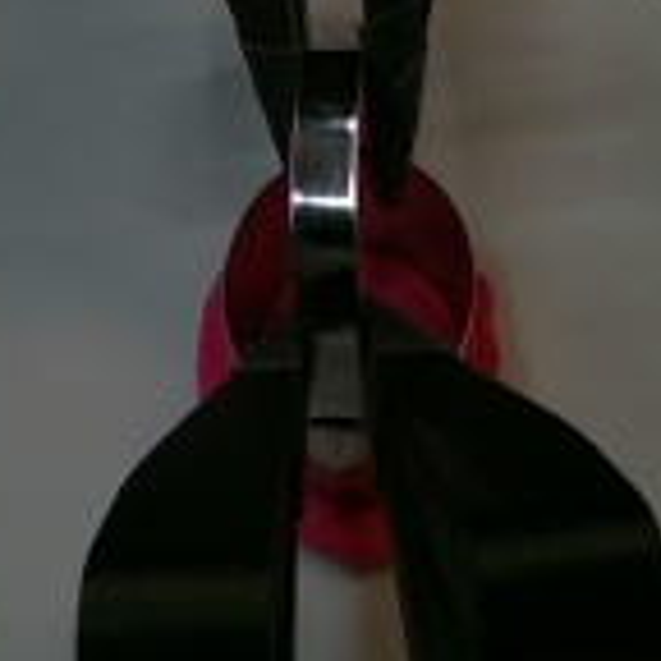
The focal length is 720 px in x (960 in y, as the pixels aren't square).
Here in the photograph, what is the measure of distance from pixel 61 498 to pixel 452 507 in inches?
4.48

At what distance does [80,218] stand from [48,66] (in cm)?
4.7

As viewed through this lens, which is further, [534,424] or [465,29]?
[465,29]

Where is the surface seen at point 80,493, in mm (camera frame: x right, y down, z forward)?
(-58, 28, 166)

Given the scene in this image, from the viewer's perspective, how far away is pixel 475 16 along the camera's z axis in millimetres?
207

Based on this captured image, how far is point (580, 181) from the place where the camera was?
18.4cm

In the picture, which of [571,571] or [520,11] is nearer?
[571,571]

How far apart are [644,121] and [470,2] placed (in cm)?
5.6

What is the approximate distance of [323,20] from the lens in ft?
0.706

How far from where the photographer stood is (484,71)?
20.0cm

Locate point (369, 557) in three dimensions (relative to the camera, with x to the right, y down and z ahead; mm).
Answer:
(8, 35, 151)

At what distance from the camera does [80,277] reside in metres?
0.186

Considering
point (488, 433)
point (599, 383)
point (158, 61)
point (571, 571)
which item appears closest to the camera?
point (571, 571)

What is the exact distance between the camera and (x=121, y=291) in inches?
7.24

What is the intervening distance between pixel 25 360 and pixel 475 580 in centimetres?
13.9

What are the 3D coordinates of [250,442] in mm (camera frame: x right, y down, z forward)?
(-11, 11, 96)

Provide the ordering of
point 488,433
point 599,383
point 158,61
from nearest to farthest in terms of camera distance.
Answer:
point 488,433
point 599,383
point 158,61

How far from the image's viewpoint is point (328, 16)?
215mm

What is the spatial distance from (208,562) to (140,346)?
110 millimetres

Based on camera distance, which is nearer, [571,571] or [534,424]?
[571,571]

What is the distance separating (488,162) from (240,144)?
6.8 cm

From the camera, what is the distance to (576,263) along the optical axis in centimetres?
17.7

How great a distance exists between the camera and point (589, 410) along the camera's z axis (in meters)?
0.164
